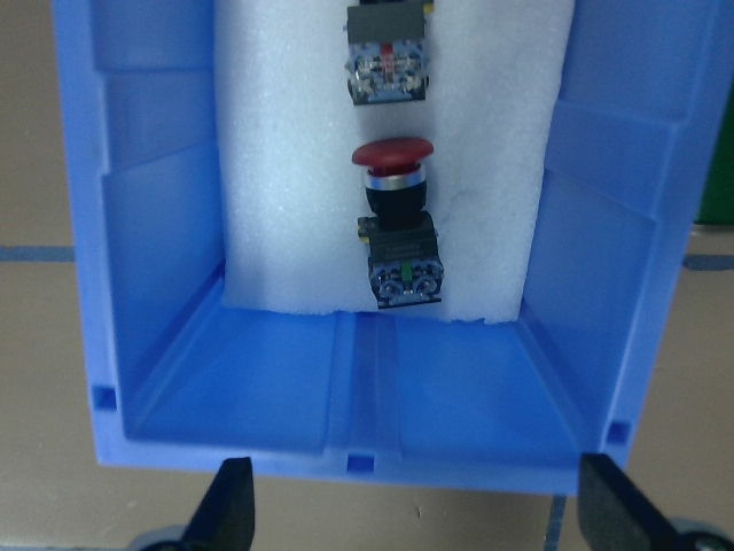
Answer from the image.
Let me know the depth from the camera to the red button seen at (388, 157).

24.2 cm

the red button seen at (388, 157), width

1.7 cm

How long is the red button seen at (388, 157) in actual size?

3.4 cm

